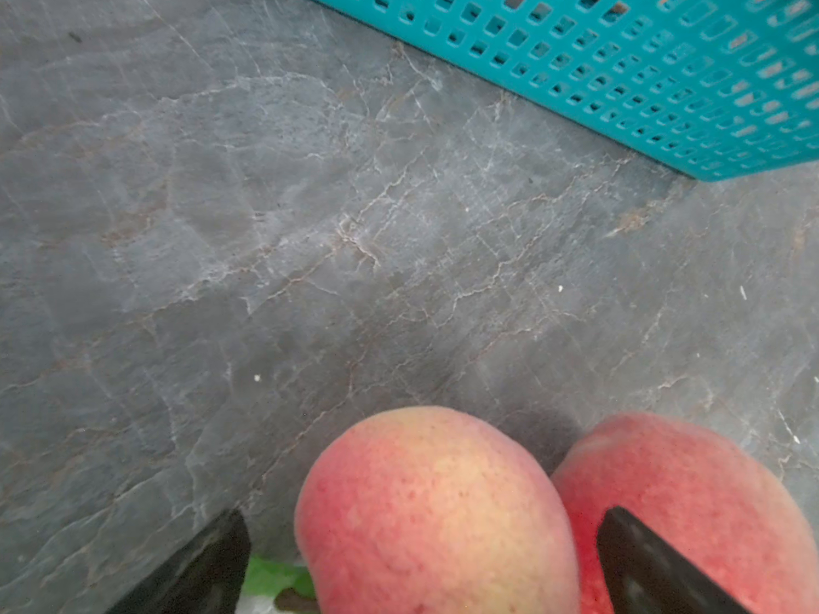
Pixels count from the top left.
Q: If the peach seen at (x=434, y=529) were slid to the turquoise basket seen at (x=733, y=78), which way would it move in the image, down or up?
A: Up
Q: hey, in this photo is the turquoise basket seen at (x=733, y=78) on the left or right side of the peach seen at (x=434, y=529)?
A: Right
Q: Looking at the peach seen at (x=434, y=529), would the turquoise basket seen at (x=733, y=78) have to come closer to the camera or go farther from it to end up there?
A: Closer
